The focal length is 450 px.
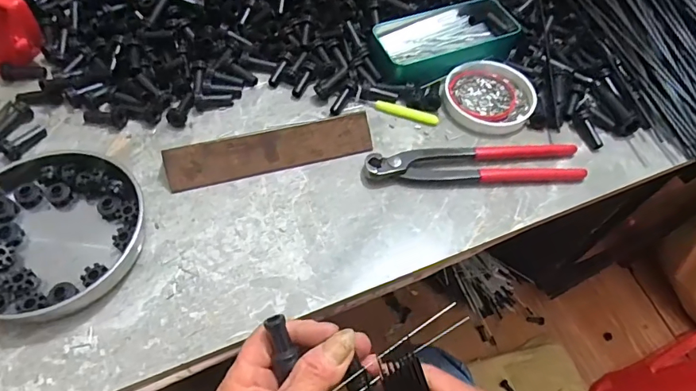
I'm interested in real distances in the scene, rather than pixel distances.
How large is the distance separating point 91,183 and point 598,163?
0.460 meters

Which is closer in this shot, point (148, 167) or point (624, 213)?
point (148, 167)

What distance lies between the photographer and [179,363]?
0.317 m

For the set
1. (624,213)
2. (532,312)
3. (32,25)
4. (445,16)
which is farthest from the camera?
(532,312)

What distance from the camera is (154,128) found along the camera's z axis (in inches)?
17.07

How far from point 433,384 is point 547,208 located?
0.660 ft

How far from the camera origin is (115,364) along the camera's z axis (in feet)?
1.028

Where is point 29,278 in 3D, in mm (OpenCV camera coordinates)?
(-237, 62, 339)

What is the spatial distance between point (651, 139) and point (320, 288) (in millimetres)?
369

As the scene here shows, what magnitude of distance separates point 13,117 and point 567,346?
4.049ft

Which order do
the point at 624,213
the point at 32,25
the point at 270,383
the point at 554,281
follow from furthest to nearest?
the point at 554,281 → the point at 624,213 → the point at 32,25 → the point at 270,383

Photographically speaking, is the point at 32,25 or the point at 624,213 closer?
the point at 32,25

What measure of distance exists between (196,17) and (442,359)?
0.488 m

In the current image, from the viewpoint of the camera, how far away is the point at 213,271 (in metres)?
0.356

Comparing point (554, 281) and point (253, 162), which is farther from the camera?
point (554, 281)

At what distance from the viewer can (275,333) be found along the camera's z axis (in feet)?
0.892

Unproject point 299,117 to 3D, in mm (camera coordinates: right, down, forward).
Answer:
(-48, -78, 452)

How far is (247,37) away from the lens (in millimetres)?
502

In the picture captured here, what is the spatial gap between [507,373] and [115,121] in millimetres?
1036

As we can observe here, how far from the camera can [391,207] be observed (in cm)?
39.5

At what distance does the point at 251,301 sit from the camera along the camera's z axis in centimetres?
34.3

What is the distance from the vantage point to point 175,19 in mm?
487

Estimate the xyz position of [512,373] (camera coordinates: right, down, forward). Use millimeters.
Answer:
(397, 432, 1100)
